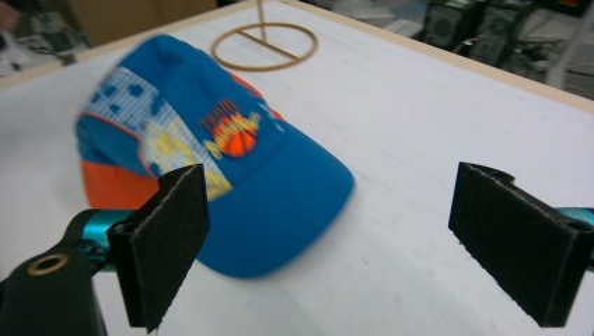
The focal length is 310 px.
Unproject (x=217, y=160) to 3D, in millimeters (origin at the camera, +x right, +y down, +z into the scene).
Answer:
(-58, -5, 224)

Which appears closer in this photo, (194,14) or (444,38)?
(444,38)

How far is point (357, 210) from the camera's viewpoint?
0.25 m

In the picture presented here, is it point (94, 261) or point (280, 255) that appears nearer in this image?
point (94, 261)

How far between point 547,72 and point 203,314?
76.46 inches

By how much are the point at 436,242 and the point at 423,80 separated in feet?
0.76

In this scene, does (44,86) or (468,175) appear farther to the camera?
(44,86)

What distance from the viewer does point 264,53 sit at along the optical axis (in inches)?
17.52

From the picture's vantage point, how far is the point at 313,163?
0.24 m

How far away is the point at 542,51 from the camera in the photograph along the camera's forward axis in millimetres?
1640

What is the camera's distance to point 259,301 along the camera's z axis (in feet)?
0.65

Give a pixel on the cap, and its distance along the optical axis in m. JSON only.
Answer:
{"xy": [231, 153], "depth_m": 0.225}

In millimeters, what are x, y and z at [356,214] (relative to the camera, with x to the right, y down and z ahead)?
(48, 38, 243)

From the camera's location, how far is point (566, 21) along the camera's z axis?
1.99 meters

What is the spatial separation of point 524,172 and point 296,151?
203 mm

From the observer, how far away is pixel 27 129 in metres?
0.34

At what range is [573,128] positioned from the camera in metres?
0.31

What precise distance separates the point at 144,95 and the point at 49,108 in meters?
0.21
